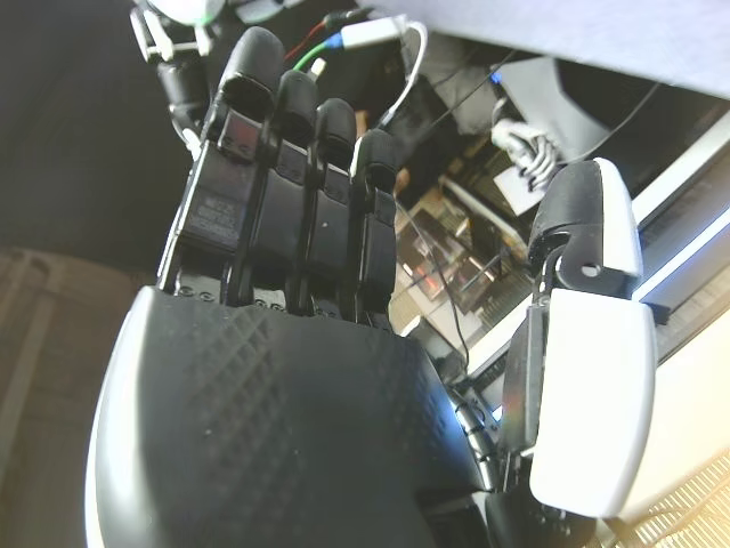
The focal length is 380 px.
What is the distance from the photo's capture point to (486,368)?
531mm
